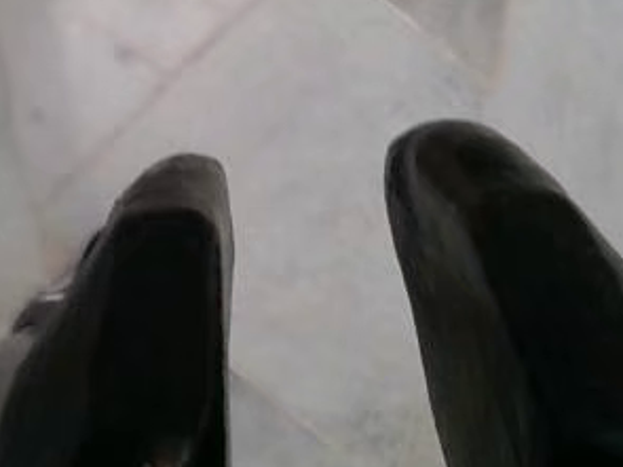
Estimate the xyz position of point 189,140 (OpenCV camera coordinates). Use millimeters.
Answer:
(-94, -71, 643)

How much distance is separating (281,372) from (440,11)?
0.303m

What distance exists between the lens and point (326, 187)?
662 millimetres

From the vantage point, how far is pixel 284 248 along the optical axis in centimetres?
66.1

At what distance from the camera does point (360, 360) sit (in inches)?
26.60

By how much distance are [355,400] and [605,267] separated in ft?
2.026

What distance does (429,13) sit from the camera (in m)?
0.662

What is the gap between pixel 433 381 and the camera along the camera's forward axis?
0.095m

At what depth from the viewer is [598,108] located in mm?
690

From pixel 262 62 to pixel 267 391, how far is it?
0.251 m

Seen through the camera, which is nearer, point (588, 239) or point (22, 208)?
point (588, 239)

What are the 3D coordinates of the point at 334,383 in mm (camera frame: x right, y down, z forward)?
(15, 112, 674)

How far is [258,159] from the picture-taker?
2.141ft

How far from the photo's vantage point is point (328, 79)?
0.655 m

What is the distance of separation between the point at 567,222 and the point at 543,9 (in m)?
0.644

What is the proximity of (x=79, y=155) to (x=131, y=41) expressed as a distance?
0.317 feet

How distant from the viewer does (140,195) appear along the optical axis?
0.082 meters

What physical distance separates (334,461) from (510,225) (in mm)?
628

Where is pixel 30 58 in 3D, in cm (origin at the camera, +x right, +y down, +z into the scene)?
(-21.4, -13.3, 61.9)
